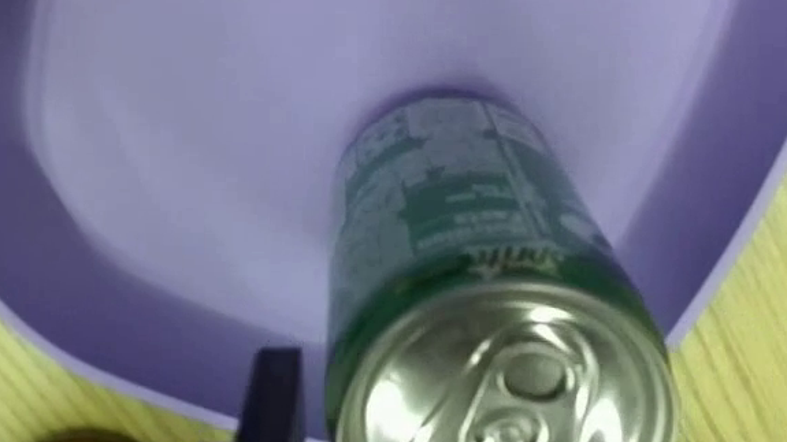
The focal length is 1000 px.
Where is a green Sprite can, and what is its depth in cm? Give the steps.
Position in the image: (500, 381)
Opposite edges: (329, 330), (657, 330)
Apparent span = 657 - 329 = 328 px
True span ≈ 5.3 cm
Depth = focal length × true span / apparent span = 1000 × 5.3 / 328 = 16.2 cm
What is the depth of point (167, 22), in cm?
23.5
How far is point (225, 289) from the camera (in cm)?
26.5
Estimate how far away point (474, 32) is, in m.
0.236
